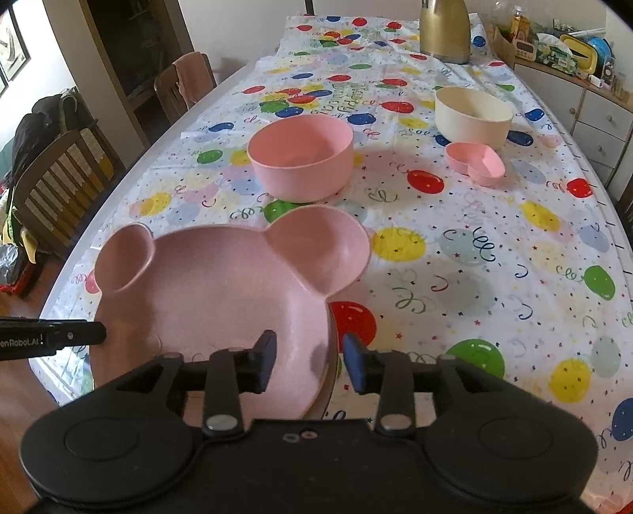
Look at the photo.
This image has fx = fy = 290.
What's the 3D distance the pink bowl at (300, 157) to the balloon-print cloth at (494, 276)? Answer in inches. about 10.3 in
Would the small pink heart dish at (474, 162) be farther from the viewpoint than the pink bear-shaped plate at (206, 285)? yes
In the actual world, the pink bear-shaped plate at (206, 285) is how far from the small pink heart dish at (474, 162)? Answer in inches. about 13.5 in
Please give distance of the spot at pixel (505, 320) from the spot at pixel (488, 354). Answer in inches. about 1.4 in
Can you estimate how far the spot at pixel (131, 58) is from the spot at pixel (440, 367)? Answer in inches. about 144.6 in
From where this photo was taken, how far away is the pink bowl at (300, 157)? Answer in inches. about 13.8 in
